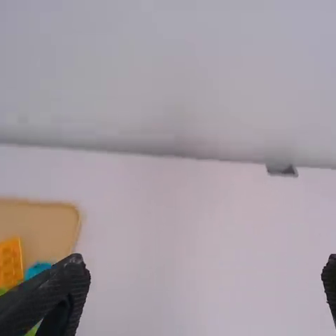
Prompt: For the orange brick at [7, 263], what's the left/right correction for the gripper?
Response: left: 24.2 cm

Prompt: How much further along its pointing direction must the tool tip go to reach the level of the orange brick at [7, 263]?
Response: about 18.0 cm

